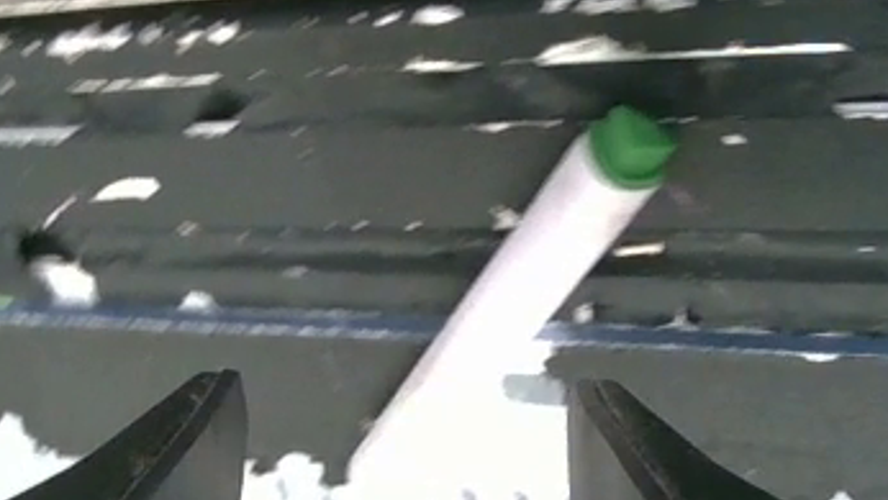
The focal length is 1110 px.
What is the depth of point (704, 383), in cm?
18.7
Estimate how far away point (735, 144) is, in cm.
16.0
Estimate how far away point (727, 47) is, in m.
0.152
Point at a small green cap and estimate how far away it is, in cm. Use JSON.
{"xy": [630, 144], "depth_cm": 16.1}
